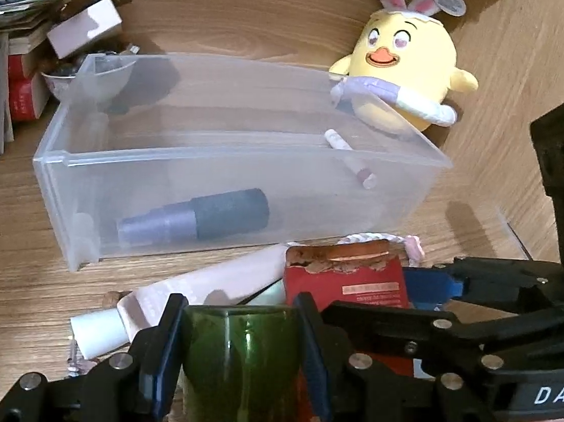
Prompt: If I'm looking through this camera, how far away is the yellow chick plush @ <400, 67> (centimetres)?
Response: Roughly 30.1 cm from the viewpoint.

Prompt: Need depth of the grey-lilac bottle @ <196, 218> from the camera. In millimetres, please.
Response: Estimated at 166 mm.

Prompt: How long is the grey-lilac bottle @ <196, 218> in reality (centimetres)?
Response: Somewhere around 8.5 cm.

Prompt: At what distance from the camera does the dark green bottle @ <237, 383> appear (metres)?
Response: Depth: 0.084 m.

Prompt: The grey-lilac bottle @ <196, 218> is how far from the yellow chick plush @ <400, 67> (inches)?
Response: Just about 12.1 in.

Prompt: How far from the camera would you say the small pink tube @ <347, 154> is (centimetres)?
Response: Maybe 15.8 cm.

